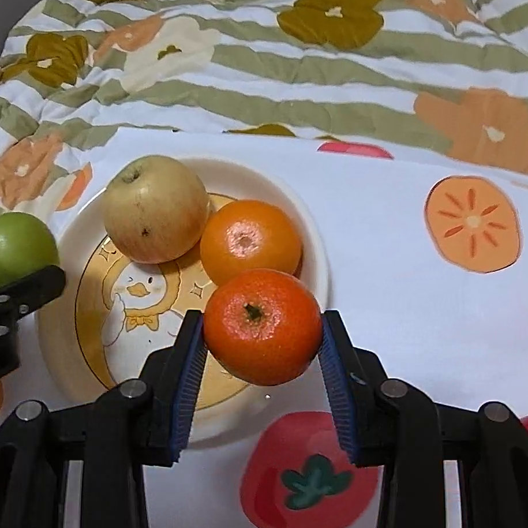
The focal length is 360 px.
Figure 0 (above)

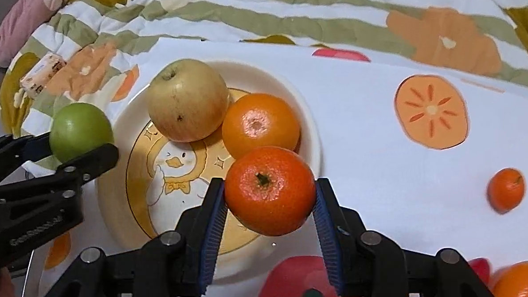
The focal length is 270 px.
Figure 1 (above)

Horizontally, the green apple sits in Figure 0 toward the left.
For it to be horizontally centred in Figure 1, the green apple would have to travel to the right.
